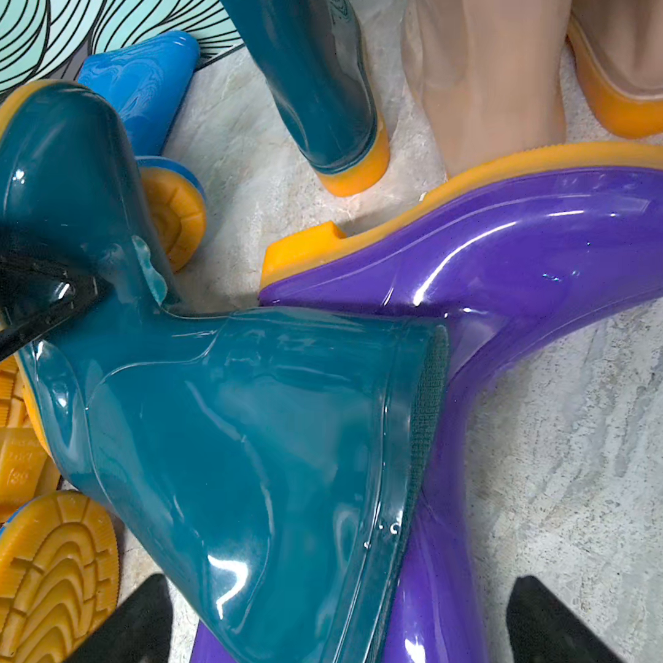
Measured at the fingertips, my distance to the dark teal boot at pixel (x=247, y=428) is 11 cm.
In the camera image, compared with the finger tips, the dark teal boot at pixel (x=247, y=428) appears higher.
